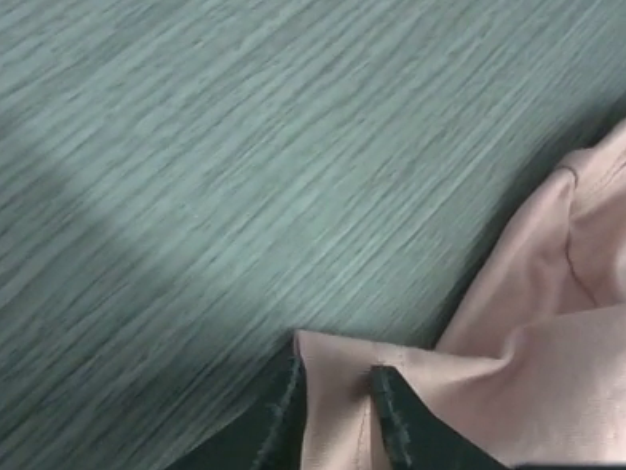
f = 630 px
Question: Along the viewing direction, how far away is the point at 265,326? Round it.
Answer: 14 cm

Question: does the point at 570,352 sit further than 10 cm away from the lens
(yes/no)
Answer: Yes

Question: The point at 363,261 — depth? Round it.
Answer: 16 cm

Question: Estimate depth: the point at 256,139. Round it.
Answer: 14 cm

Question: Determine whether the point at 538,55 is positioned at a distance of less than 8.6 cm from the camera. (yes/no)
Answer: No

